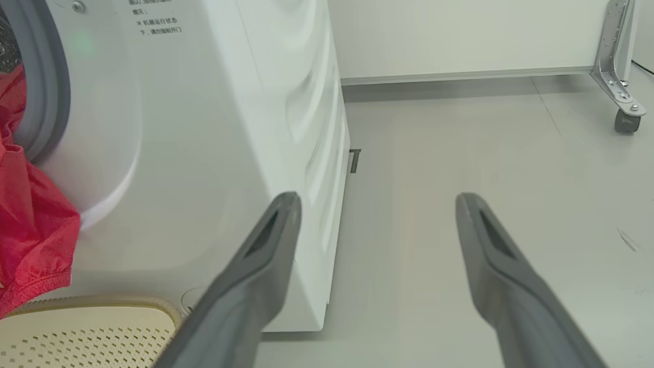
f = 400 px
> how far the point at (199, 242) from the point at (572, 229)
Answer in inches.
22.4 in
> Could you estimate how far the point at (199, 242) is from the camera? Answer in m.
0.418 m
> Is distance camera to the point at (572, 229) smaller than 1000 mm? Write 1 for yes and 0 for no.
1
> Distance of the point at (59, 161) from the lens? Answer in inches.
15.3 in
